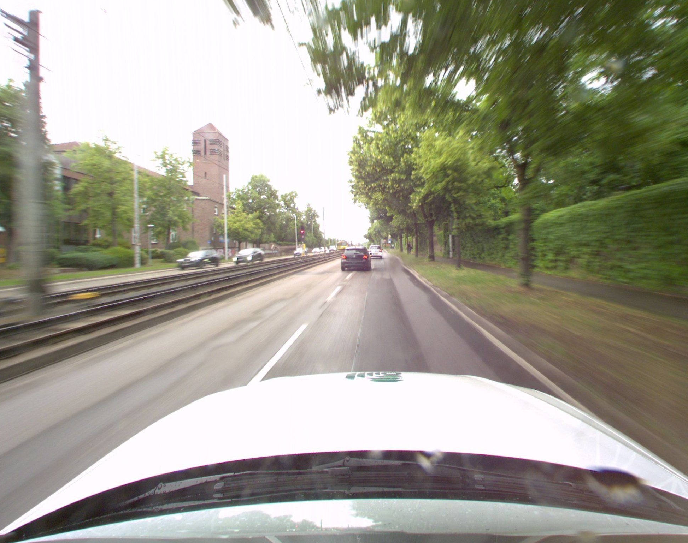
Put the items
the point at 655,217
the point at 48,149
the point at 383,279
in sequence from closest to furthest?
the point at 655,217
the point at 48,149
the point at 383,279

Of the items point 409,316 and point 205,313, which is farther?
point 205,313

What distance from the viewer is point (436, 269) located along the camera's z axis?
16.1 meters

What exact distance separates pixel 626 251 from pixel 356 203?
22.2 metres

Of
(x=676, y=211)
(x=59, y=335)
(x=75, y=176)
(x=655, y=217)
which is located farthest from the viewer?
(x=75, y=176)

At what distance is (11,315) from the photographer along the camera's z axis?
867cm

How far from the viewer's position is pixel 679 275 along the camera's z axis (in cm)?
765

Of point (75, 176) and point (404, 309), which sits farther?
point (75, 176)

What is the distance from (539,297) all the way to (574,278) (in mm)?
4942

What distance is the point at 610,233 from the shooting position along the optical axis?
988 centimetres

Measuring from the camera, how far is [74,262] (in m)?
29.9

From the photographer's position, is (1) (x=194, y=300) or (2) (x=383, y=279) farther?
(2) (x=383, y=279)

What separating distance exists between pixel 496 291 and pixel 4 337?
10.4 meters

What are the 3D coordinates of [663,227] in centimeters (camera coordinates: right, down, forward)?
(810, -108, 803)

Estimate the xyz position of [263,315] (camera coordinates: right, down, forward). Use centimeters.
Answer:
(-174, 93, 781)

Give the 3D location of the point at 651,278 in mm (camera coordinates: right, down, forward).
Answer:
(8240, 197, 8639)

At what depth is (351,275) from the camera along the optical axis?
16.5 meters

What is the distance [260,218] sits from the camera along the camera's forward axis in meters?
65.2

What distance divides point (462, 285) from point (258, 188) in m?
61.5

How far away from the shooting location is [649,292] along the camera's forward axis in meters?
7.97

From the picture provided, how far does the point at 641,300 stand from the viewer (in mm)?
7146

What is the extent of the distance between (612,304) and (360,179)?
1577 cm

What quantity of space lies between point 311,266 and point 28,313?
15961 mm
